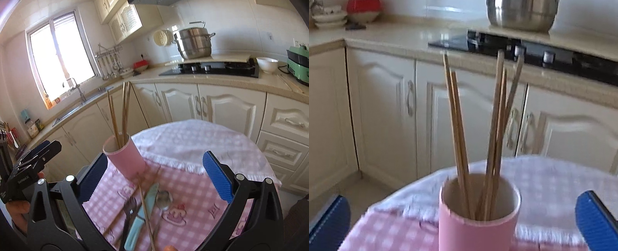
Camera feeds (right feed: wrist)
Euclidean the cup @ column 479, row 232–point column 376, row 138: 108.8 cm.
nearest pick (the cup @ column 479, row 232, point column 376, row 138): The cup @ column 479, row 232.
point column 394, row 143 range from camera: 118.3 cm.
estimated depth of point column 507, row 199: 28.1 cm.
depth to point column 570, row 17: 113.0 cm.
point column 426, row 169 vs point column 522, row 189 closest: Point column 522, row 189.
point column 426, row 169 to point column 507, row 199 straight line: 89.1 cm.
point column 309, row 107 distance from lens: 102.4 cm.
